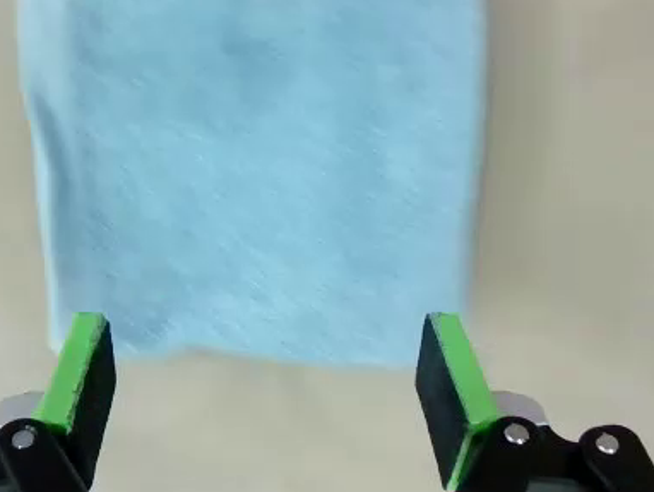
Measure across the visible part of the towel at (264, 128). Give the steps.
Real size ≈ 17.6 cm
Endpoints: (31, 128), (480, 128)
Size in the image = 480 - 31 = 449 px
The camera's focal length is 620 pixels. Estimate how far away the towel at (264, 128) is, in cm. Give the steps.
Distance = focal length · real size / size in the image = 620 · 17.6 / 449 = 24.3 cm
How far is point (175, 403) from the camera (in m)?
0.30
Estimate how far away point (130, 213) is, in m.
0.26
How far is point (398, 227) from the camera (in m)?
0.23
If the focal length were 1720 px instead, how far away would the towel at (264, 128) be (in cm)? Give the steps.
Distance = focal length · real size / size in the image = 1720 · 17.6 / 449 = 67.4 cm
